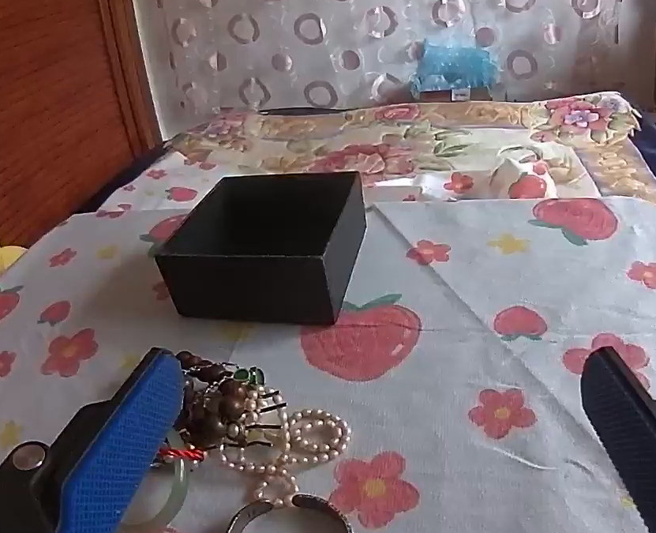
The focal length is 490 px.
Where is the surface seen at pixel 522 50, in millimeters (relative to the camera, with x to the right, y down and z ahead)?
(843, -942, 1853)

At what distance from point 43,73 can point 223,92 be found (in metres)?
1.330

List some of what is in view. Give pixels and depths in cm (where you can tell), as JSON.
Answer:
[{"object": "flower-and-strawberry cloth", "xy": [505, 302], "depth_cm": 31.7}, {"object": "pearl strand", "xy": [308, 437]}]

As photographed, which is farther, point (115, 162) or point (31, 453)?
point (115, 162)

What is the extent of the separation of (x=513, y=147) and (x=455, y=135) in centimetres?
17.2

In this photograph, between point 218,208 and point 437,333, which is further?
point 218,208

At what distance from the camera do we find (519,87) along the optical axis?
194.3cm

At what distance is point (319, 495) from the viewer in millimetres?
225

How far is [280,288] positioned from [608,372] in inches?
9.77

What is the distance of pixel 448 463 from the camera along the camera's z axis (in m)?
0.227

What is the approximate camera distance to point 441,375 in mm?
277

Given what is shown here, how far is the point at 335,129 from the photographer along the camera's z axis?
56.29 inches

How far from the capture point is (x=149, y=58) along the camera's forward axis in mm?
2194

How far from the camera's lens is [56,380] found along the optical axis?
0.317 metres

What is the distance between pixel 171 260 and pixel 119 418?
25.4 centimetres

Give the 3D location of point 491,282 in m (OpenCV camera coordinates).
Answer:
(0.117, 0.013, 0.337)

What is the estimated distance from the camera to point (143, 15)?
2.066m

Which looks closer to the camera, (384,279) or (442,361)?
(442,361)
